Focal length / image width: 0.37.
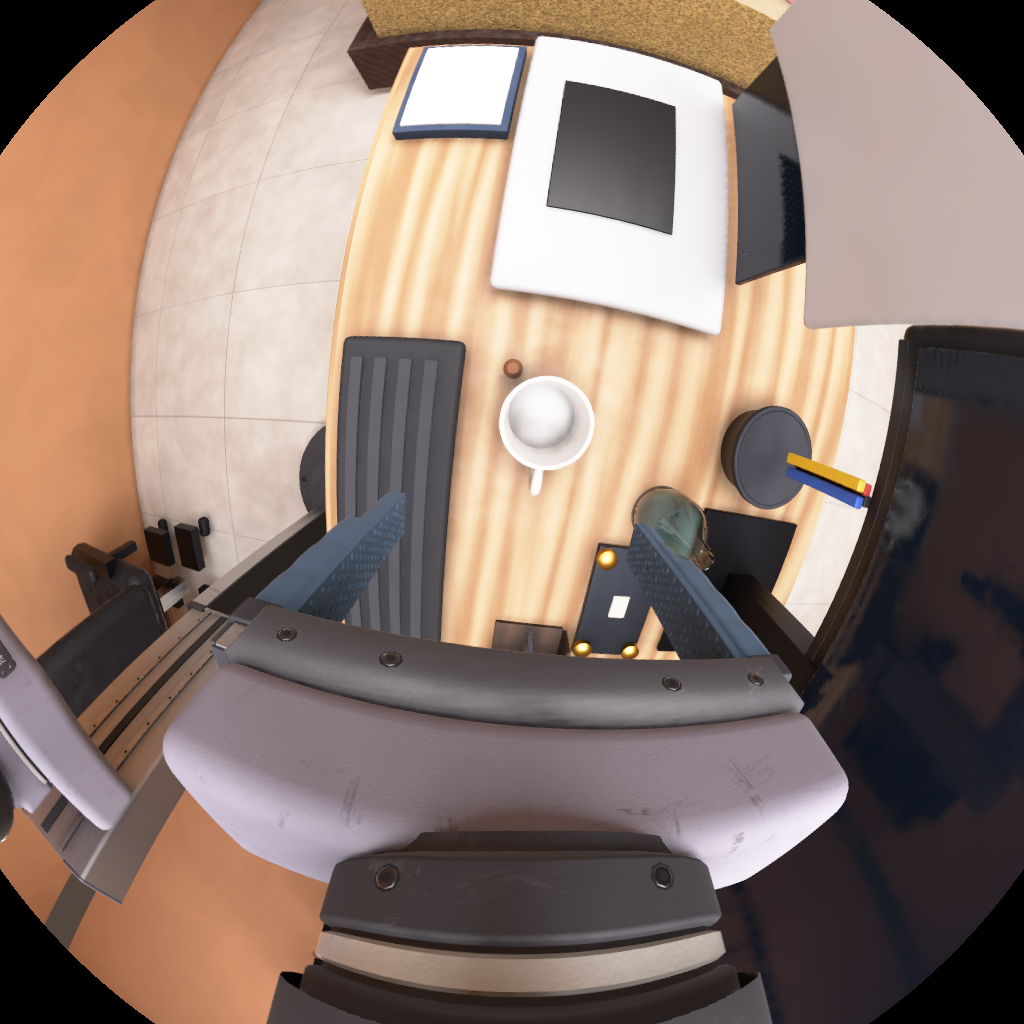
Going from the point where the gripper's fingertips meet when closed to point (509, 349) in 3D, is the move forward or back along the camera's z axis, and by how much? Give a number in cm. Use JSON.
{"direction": "forward", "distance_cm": 20.2}

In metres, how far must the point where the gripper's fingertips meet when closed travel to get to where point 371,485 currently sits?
0.283

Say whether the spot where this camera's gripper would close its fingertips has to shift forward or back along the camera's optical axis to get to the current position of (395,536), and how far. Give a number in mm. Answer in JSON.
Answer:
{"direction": "back", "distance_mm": 20}

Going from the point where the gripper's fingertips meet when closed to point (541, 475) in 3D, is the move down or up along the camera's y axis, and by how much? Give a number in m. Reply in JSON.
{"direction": "up", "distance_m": 0.045}

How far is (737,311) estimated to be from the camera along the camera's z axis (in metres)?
0.380

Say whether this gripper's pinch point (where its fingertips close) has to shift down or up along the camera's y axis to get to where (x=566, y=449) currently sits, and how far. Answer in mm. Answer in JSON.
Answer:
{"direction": "up", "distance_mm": 76}

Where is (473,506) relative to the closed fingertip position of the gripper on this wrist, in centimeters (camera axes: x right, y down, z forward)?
(-5.3, -1.6, 26.6)

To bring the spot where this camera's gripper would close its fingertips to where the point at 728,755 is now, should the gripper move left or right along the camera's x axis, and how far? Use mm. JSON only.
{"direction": "right", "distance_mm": 35}

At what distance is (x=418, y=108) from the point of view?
10.63 inches

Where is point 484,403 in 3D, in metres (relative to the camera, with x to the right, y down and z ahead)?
(-0.032, -0.128, 0.432)

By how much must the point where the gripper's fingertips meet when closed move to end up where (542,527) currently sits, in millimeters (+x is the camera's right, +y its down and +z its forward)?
(35, 11, 274)

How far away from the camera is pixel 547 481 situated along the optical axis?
462 millimetres

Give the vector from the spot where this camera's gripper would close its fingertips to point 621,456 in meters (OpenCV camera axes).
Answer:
(0.132, -0.078, 0.241)

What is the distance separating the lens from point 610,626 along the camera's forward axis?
0.519m

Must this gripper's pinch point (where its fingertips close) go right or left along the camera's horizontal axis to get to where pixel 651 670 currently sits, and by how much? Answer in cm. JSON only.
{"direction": "right", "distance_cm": 2.6}

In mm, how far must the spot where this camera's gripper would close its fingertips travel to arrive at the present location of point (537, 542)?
284

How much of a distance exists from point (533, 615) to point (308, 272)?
1.304 meters

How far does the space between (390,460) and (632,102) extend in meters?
0.576

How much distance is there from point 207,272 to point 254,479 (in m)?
0.918

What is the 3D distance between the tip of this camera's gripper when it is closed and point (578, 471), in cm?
26.7
